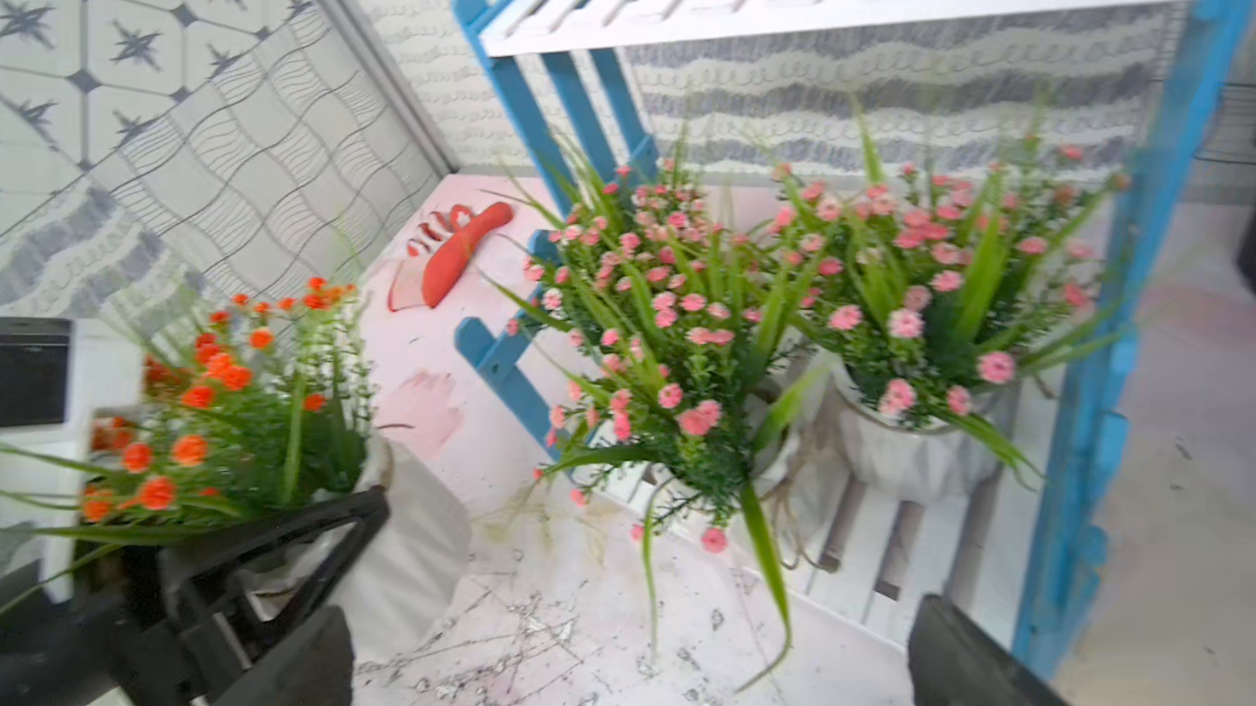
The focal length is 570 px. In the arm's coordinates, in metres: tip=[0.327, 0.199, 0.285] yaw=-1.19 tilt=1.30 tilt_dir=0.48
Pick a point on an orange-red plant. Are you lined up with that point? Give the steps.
Orange-red plant: pixel (227, 419)
Going straight down, the gripper lands: below the image
Offset right in the image ≈ -0.169 m
Offset up in the image ≈ 0.097 m
Image right, in the arm's axes = (cos(yaw), sin(yaw)) = (cos(-1.19), sin(-1.19)) = (0.372, -0.928)
Image up, in the arm's axes = (-sin(yaw), cos(yaw)) = (0.928, 0.372)
Move = offset right × image right + offset up × image up = -0.169 × (0.372, -0.928) + 0.097 × (0.928, 0.372) = (0.027, 0.193) m
Target = tip + move = (0.327, 0.199) + (0.027, 0.193) = (0.354, 0.392) m
Distance to move = √(0.027² + 0.193²) = 0.195 m
Lined up (within 0.02 m)? 0.195 ≥ 0.02, so no
